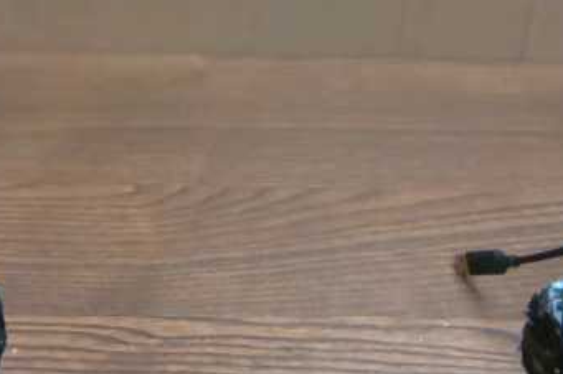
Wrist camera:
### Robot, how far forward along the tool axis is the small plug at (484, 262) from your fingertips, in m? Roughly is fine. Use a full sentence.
The along-axis distance from the fingertips to the small plug at (484, 262) works out to 0.18 m.

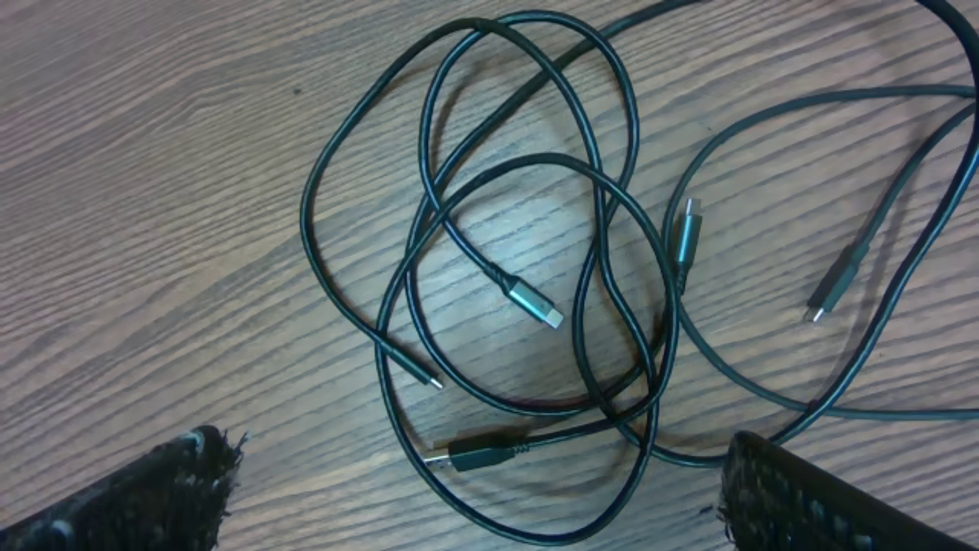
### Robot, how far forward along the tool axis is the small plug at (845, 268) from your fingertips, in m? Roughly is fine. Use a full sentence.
The along-axis distance from the fingertips to the small plug at (845, 268) works out to 0.13 m.

